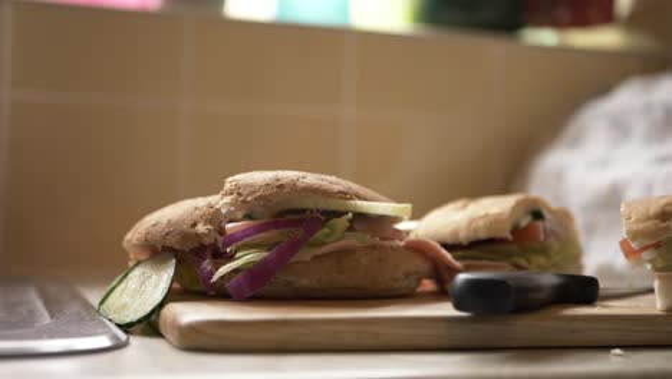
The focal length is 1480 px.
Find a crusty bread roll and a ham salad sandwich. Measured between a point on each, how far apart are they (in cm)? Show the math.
Crusty bread roll: pixel (296, 274), depth ≈ 93.4 cm
Ham salad sandwich: pixel (274, 246), depth ≈ 93.1 cm
Offset across the image ≈ 2.3 cm
Depth offset = 93.4 - 93.1 = 0.3 cm
Distance = √(offset across the image² + depth offset²) = √(2.3² + 0.3²) = 2.3 cm
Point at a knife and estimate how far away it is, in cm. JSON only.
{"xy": [519, 290], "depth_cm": 85.7}
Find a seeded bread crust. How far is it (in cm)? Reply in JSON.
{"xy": [486, 218], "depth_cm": 104.8}
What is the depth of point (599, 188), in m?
1.297
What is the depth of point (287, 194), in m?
0.930
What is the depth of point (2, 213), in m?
1.328
